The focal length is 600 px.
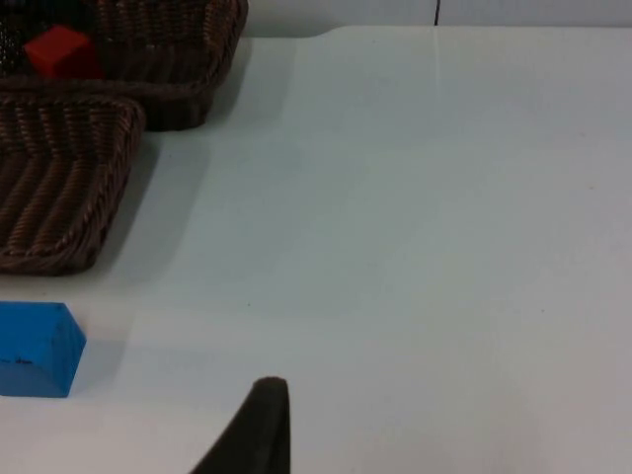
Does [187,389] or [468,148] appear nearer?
[187,389]

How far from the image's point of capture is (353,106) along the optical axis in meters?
0.634

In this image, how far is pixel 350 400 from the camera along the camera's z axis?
41.9 cm

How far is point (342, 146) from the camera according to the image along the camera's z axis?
1.945ft

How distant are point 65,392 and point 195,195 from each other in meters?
0.209

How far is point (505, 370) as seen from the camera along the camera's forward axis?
1.409ft

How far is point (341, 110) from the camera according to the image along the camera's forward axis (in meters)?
0.630

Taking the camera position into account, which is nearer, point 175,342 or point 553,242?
point 175,342

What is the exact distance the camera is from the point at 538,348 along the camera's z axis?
44.0 cm

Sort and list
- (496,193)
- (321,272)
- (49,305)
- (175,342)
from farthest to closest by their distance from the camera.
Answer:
(496,193), (321,272), (175,342), (49,305)

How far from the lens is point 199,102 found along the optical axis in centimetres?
57.8

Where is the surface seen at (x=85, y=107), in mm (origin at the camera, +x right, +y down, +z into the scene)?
(-206, -132, 546)

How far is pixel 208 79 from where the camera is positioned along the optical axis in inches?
22.45

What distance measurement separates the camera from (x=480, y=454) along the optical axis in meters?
0.391

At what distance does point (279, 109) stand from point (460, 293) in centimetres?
28.8

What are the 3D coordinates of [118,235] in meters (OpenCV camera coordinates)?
(-0.171, -0.016, 0.528)

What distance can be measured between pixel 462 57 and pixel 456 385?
0.412 m

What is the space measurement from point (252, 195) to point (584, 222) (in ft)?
0.952

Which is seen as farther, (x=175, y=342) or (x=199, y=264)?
(x=199, y=264)

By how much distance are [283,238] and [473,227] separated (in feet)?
0.535

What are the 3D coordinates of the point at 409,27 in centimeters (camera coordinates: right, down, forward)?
(11.3, -27.3, 72.7)

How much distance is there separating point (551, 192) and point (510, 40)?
24.8 centimetres

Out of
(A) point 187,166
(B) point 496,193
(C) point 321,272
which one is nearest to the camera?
(C) point 321,272
